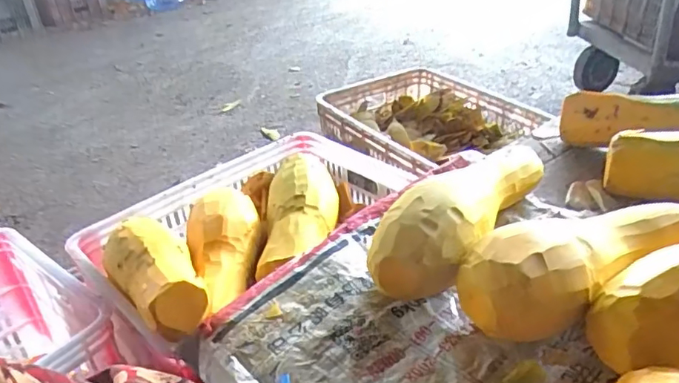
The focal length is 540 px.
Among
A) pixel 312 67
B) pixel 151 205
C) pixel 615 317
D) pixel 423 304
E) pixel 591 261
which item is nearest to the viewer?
pixel 615 317

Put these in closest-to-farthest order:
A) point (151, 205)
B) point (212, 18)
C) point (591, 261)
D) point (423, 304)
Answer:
point (591, 261), point (423, 304), point (151, 205), point (212, 18)

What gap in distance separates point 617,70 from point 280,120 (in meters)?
1.148

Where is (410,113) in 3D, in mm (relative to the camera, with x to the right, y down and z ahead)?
(156, -170, 1177)

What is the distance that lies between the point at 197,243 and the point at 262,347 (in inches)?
10.57

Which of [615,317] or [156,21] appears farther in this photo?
[156,21]

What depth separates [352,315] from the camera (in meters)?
0.587

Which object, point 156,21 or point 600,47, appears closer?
point 600,47

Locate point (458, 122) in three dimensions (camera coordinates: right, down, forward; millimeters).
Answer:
(261, -150, 1174)

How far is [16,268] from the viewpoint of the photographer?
0.861 metres

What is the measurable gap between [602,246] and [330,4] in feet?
6.452

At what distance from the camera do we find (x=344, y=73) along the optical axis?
189.6cm

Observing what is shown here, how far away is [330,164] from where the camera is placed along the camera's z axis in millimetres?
1019

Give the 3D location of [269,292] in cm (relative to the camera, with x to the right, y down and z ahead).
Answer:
(-8.3, 11.9, 63.6)

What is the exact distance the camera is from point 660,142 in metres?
0.744

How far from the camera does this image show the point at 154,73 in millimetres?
2054

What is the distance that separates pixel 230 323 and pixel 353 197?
435mm

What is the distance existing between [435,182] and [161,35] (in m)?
2.104

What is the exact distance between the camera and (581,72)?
5.982 feet

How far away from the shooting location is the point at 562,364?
0.533m

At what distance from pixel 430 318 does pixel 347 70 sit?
1432 mm

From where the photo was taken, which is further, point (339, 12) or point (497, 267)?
point (339, 12)

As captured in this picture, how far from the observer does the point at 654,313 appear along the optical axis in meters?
0.469
